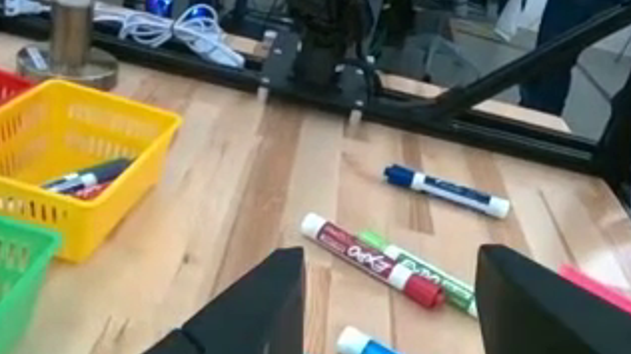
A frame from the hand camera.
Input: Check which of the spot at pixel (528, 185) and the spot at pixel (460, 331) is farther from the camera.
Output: the spot at pixel (528, 185)
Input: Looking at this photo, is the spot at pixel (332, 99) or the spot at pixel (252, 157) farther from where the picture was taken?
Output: the spot at pixel (332, 99)
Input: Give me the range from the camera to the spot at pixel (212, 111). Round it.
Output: roughly 67 cm
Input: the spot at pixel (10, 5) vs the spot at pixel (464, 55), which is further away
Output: the spot at pixel (464, 55)
